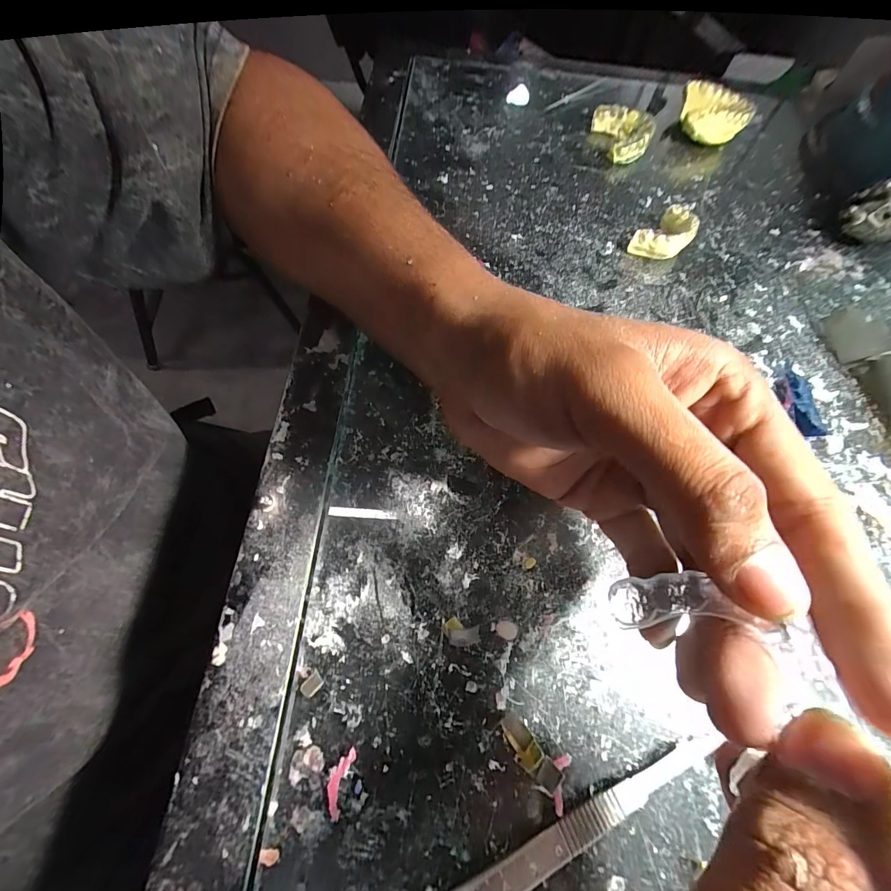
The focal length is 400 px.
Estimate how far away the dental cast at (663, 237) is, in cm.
26.8
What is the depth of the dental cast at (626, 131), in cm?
31.7
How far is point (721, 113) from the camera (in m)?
0.32
